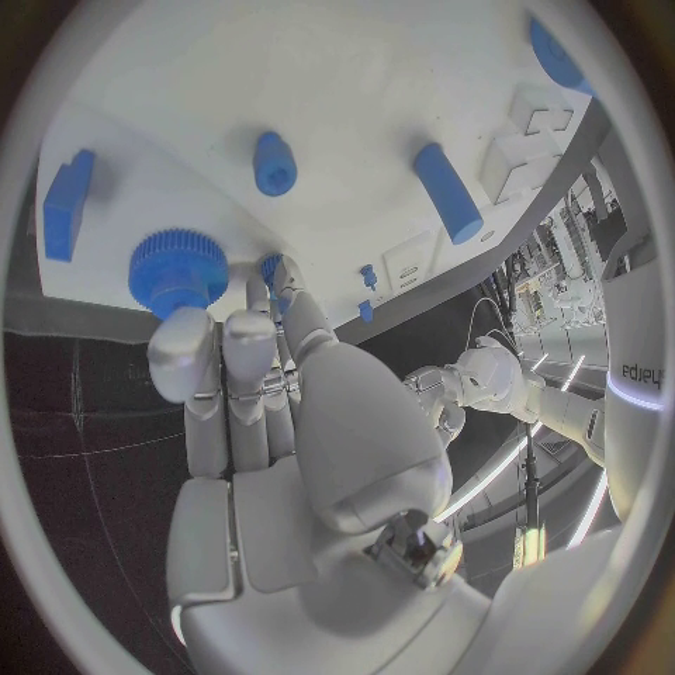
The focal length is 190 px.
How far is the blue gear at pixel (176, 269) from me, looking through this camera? 7.6 centimeters
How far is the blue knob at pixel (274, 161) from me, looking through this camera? 4.3 centimeters
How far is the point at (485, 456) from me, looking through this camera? 101.3 centimeters
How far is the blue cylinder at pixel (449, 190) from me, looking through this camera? 6.1 centimeters
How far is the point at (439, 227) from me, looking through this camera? 15.6 centimeters
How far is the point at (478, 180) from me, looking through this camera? 10.2 centimeters
